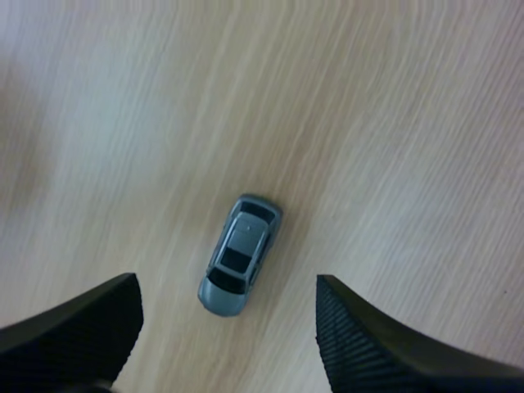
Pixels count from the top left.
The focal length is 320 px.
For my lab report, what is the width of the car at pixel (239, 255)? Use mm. It measures about 25 mm.
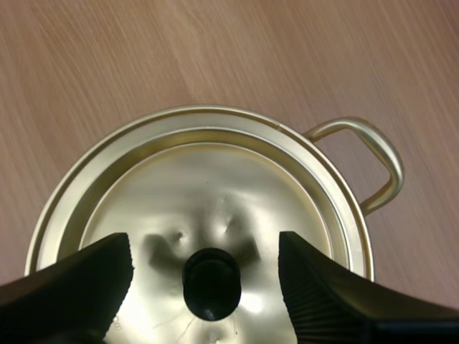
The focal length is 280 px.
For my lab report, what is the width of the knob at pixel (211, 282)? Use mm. It measures about 24 mm.
